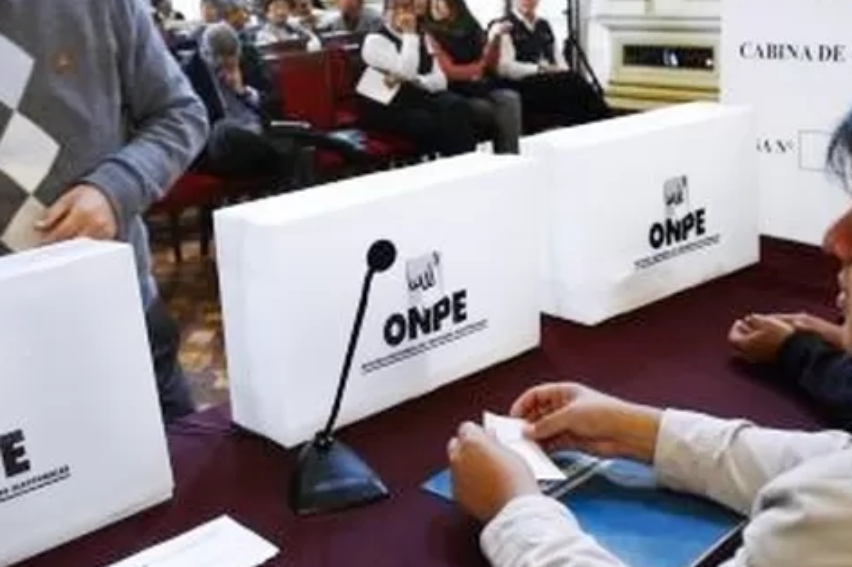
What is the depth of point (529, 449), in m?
0.984
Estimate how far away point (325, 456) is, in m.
0.944
